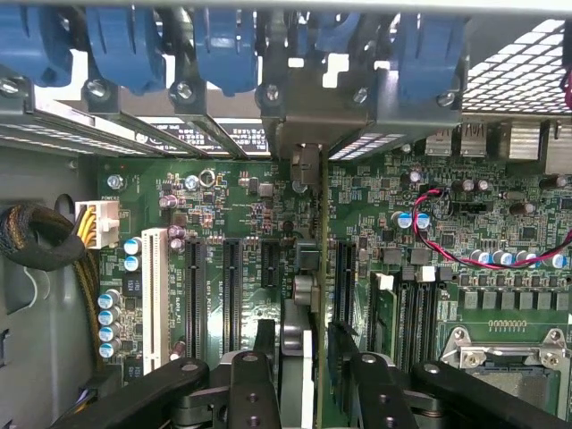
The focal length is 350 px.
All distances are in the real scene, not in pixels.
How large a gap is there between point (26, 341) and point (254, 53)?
0.158 meters

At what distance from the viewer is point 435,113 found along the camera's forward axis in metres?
0.083

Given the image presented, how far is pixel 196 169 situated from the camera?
0.191 meters

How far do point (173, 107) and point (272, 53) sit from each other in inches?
1.06

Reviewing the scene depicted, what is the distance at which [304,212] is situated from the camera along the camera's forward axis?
19.4 cm

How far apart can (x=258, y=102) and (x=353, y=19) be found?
0.027 metres

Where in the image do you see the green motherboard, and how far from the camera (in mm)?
[223,192], 192 mm

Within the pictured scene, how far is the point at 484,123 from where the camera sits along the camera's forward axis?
17.0 cm

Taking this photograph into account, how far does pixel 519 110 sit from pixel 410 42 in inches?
4.50

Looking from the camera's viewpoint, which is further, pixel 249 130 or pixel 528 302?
pixel 528 302

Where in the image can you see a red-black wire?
(433, 245)

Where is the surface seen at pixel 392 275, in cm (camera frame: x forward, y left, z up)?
(18.8, -5.8, -3.1)

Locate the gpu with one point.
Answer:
(302, 295)

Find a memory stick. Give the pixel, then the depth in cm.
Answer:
(383, 314), 19.1 cm

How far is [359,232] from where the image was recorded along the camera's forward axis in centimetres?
19.5

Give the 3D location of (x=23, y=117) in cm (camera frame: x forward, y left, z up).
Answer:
(8.6, 6.5, 2.5)

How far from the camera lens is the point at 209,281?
194mm

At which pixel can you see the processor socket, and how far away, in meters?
(510,376), 0.199 meters

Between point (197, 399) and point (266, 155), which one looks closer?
point (197, 399)

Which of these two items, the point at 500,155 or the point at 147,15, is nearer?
the point at 147,15

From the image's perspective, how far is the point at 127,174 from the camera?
190 millimetres

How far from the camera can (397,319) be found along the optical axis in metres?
0.197
